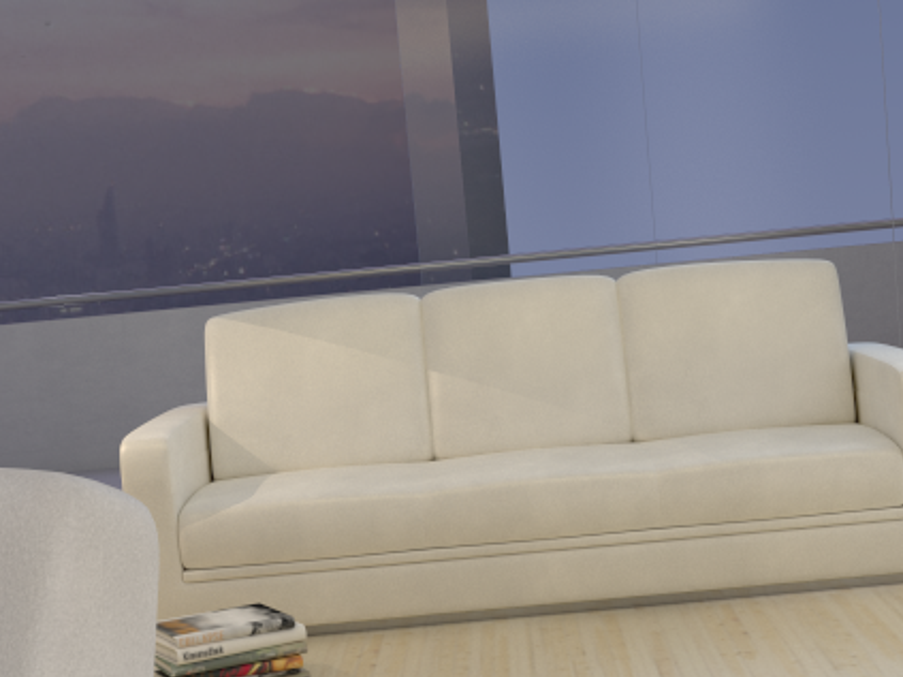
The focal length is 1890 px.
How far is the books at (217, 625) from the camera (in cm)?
448.5
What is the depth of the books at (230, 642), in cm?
449.2
